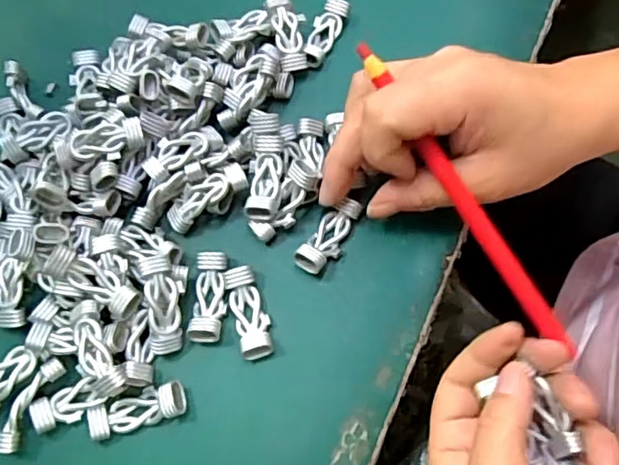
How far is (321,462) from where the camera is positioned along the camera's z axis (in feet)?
0.843

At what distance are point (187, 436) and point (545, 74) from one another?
231 mm

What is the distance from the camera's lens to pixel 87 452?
262 millimetres

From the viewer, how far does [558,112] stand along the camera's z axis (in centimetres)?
24.7

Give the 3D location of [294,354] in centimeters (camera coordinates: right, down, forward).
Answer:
(-0.7, 5.8, 27.4)

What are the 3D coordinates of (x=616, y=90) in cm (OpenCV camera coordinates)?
(13.7, -6.4, 25.7)

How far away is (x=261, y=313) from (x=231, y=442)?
60mm

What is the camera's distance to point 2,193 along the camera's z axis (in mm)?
304

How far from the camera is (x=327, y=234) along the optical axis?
29.4 centimetres

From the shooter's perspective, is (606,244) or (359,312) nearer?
(359,312)

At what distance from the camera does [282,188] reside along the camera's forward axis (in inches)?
11.54

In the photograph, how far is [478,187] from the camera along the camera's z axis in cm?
25.6

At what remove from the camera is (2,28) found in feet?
1.206

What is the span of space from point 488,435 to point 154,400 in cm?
14.8

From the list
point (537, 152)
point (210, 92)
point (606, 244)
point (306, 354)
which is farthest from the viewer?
point (606, 244)

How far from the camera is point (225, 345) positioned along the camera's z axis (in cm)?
27.7

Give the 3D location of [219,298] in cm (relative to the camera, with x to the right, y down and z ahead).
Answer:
(-4.4, 3.3, 28.3)

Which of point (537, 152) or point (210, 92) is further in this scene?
point (210, 92)

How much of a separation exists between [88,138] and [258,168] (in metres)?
0.086

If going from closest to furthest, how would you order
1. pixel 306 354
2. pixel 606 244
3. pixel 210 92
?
1. pixel 306 354
2. pixel 210 92
3. pixel 606 244

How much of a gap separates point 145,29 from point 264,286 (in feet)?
0.540

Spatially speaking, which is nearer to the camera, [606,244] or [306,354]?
[306,354]

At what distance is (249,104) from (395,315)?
137mm
